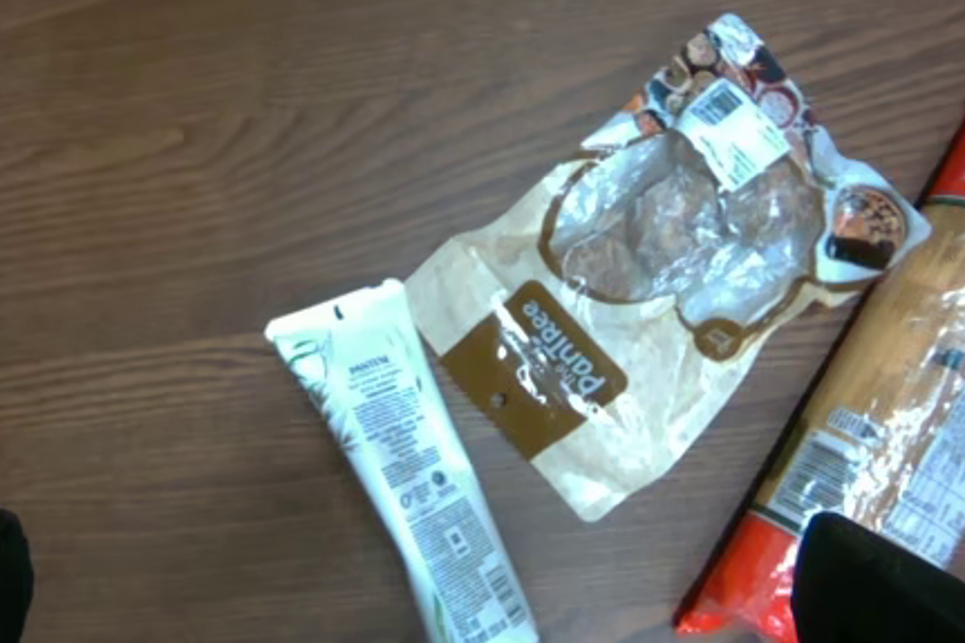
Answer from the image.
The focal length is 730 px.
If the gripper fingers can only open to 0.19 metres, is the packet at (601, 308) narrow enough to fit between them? yes
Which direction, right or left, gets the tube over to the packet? right
